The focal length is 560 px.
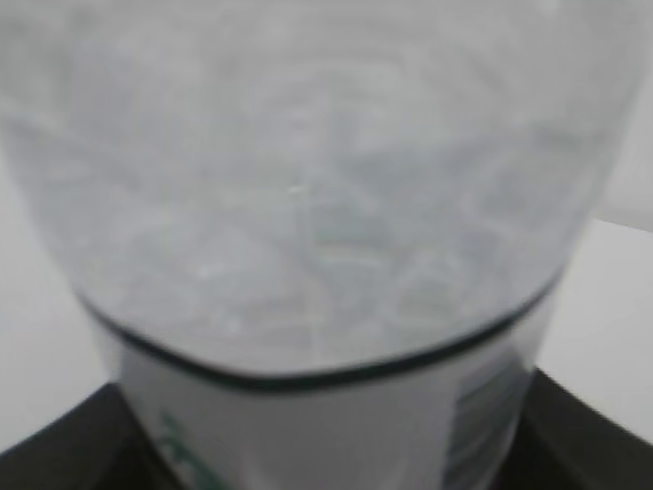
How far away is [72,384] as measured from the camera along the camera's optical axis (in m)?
0.237

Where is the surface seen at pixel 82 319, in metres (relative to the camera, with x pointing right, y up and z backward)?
(-0.113, -0.034, -0.265)

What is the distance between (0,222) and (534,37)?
1.042 feet

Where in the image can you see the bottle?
(307, 194)

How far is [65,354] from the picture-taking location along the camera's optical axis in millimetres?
249

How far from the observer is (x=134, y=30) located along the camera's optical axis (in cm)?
30.7

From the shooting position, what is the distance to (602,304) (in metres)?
0.287

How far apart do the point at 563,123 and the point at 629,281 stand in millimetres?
94

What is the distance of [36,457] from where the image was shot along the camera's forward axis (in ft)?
0.233

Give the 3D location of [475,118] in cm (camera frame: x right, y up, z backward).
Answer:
(8.3, 7.1, -31.2)

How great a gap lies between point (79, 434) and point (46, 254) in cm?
25.2

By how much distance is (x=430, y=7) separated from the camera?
31.5 cm

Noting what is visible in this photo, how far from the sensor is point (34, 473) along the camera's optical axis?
68 millimetres

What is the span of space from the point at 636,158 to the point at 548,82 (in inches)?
2.69

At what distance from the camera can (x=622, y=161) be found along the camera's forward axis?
32.6 centimetres
